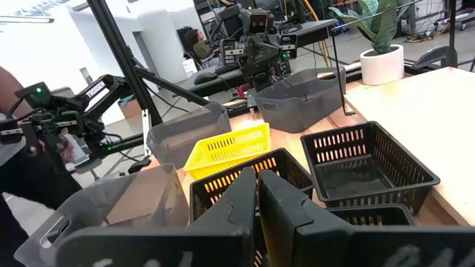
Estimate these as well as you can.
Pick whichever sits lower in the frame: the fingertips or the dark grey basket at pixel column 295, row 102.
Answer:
the fingertips
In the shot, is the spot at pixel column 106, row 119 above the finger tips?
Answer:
yes
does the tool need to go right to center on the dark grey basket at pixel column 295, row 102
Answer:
yes
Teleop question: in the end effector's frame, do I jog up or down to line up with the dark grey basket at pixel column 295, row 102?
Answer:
down
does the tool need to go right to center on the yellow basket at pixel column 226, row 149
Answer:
no
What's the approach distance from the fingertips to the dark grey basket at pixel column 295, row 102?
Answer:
40.1 cm
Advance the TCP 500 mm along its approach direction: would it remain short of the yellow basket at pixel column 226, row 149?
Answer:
no
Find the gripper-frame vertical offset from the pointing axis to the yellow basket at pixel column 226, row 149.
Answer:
down 15.0 cm
